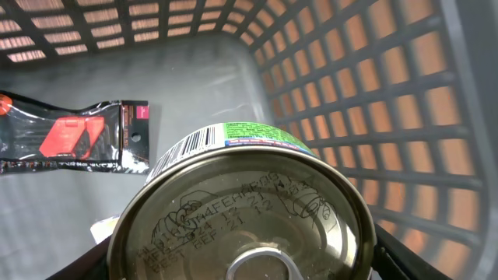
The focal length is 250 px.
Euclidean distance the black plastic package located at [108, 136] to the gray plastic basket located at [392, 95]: 10.8 inches
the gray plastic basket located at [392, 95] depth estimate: 7.6 inches
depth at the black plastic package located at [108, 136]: 10.6 inches
